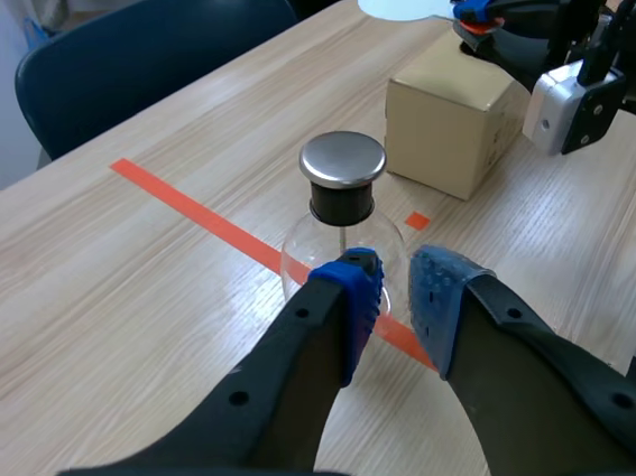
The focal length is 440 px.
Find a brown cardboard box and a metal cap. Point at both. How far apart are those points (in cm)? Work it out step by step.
Brown cardboard box: pixel (454, 105), depth ≈ 37.7 cm
Metal cap: pixel (340, 160), depth ≈ 24.6 cm
Gap across the image ≈ 11.8 cm
Depth gap = 37.7 - 24.6 = 13.1 cm
Distance = √(gap across the image² + depth gap²) = √(11.8² + 13.1²) = 17.6 cm
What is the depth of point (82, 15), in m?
2.054
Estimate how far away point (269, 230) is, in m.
0.422
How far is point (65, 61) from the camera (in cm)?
52.9
